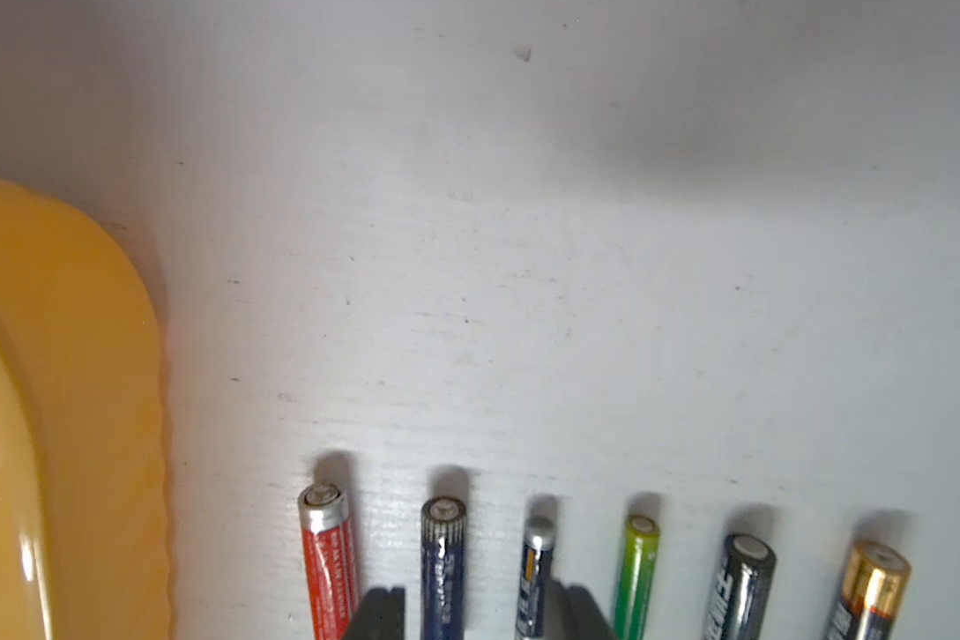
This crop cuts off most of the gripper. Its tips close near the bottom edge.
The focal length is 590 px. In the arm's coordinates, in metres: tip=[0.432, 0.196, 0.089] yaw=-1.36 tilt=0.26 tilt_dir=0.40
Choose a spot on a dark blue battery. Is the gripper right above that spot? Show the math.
Dark blue battery: at (446, 513)
Spot straight below the gripper: (481, 412)
Error right in the picture ≈ -0.010 m
Error up in the picture ≈ -0.026 m
Picture right, in the arm's axes = (cos(yaw), sin(yaw)) = (cos(-1.36), sin(-1.36)) = (0.209, -0.978)
Picture up, in the arm's axes = (-sin(yaw), cos(yaw)) = (0.978, 0.209)
Move = error right × picture right + error up × picture up = -0.010 × (0.209, -0.978) + (-0.026) × (0.978, 0.209) = (-0.028, 0.004) m
Target = tip + move = (0.432, 0.196) + (-0.028, 0.004) = (0.404, 0.200) m
Distance to move = √((-0.028)² + 0.004²) = 0.028 m
Lined up (within 0.02 m)? 0.028 ≥ 0.02, so no
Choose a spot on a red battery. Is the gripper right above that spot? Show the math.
Red battery: at (323, 506)
Spot straight below the gripper: (481, 412)
Error right in the picture ≈ -0.044 m
Error up in the picture ≈ -0.023 m
Picture right, in the arm's axes = (cos(yaw), sin(yaw)) = (cos(-1.36), sin(-1.36)) = (0.209, -0.978)
Picture up, in the arm's axes = (-sin(yaw), cos(yaw)) = (0.978, 0.209)
Move = error right × picture right + error up × picture up = -0.044 × (0.209, -0.978) + (-0.023) × (0.978, 0.209) = (-0.032, 0.038) m
Target = tip + move = (0.432, 0.196) + (-0.032, 0.038) = (0.400, 0.234) m
Distance to move = √((-0.032)² + 0.038²) = 0.050 m
Lined up (within 0.02 m)? 0.050 ≥ 0.02, so no
